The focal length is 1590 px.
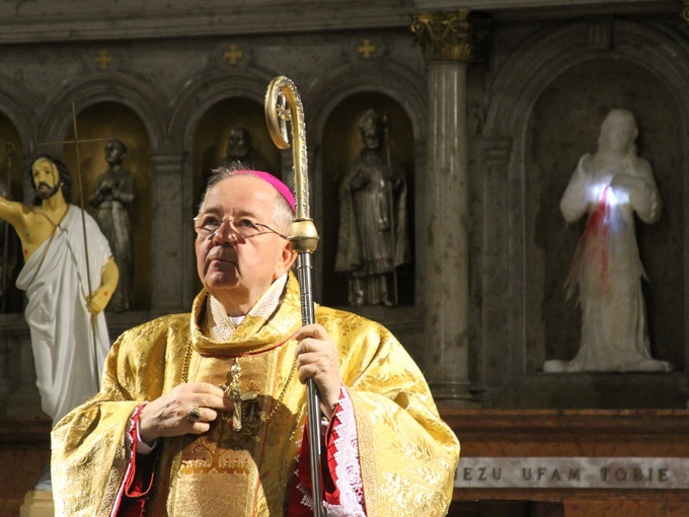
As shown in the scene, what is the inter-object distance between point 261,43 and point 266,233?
813 centimetres

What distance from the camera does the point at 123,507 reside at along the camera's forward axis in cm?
407

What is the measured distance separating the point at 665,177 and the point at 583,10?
4.42ft

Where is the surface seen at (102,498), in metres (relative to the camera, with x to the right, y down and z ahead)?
(-0.62, 0.61, 4.05)

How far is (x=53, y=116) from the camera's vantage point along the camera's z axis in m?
12.4

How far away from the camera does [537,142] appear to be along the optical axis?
1175cm

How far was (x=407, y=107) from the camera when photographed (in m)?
11.9

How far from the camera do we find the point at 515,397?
37.7 ft

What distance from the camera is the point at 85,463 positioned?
4.12m

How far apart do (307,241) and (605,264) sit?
7.65m

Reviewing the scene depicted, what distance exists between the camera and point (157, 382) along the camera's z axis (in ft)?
14.1

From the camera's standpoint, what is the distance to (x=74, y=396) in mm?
10273

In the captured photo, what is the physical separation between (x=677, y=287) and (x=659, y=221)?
0.49 meters

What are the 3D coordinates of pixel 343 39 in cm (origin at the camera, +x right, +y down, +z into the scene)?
(0, -166, 1202)

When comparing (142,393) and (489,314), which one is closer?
(142,393)

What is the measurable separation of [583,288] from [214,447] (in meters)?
7.52

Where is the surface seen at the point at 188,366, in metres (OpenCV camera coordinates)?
(-0.42, 0.29, 4.28)

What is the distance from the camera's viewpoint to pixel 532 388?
11.5 m

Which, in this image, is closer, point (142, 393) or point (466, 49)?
point (142, 393)

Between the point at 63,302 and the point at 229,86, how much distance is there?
2.54 meters

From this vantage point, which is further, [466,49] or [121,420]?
[466,49]
